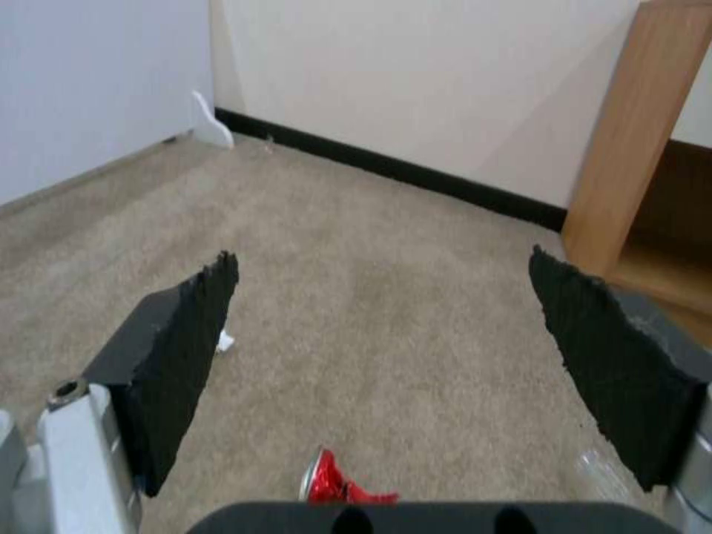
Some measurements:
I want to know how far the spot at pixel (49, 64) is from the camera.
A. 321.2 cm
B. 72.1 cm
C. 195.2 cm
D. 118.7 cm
B
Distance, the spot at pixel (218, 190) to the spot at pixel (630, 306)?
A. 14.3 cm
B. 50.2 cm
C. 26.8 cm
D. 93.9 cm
D
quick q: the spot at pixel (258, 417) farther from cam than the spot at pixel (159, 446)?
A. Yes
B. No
A
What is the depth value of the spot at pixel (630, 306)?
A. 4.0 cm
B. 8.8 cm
B
